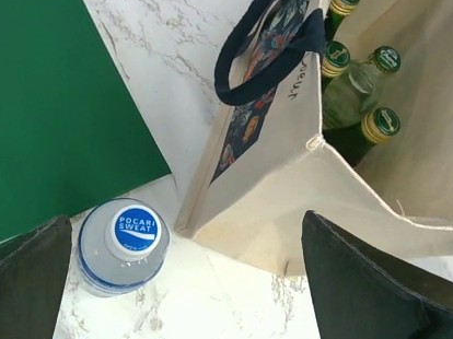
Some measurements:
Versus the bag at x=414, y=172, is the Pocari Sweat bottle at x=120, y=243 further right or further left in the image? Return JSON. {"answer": "left"}
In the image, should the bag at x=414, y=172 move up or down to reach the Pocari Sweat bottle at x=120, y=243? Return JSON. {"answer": "down"}
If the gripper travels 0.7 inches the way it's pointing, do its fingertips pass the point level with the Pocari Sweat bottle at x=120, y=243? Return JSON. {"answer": false}
